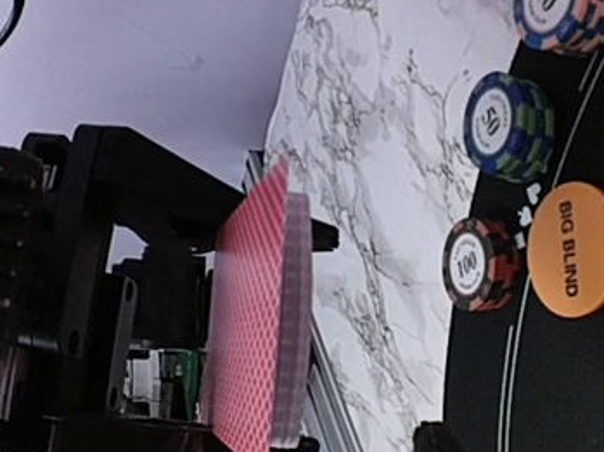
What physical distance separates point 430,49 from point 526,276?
14.7 cm

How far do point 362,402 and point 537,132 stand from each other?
0.743 ft

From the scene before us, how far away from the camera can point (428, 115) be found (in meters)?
0.315

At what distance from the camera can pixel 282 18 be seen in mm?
618

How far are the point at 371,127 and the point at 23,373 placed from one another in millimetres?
280

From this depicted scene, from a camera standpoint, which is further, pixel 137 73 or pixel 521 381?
pixel 137 73

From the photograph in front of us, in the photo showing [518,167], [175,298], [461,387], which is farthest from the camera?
[175,298]

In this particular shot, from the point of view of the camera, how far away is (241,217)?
17.1 cm

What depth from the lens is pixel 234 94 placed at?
26.33 inches

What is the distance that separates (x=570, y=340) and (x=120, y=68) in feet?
1.806

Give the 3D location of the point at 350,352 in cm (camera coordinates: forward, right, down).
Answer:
(39.8, 3.2, 8.6)

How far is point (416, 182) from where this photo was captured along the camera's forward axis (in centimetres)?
32.6

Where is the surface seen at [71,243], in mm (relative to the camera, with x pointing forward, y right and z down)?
(165, -66, 6)

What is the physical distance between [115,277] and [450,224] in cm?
16.5

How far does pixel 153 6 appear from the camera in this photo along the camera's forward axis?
0.579 metres

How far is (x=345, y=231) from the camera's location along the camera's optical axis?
417mm

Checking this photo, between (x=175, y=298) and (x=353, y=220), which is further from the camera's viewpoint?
(x=175, y=298)

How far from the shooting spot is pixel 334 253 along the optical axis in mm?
436

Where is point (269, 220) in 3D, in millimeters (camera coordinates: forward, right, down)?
(150, -8, -1)

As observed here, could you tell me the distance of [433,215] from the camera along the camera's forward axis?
1.009 ft

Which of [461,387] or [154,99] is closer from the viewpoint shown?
[461,387]

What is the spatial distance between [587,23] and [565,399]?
0.135 metres

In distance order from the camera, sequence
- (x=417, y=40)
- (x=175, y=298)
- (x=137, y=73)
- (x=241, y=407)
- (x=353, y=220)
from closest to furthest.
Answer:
1. (x=241, y=407)
2. (x=417, y=40)
3. (x=353, y=220)
4. (x=175, y=298)
5. (x=137, y=73)
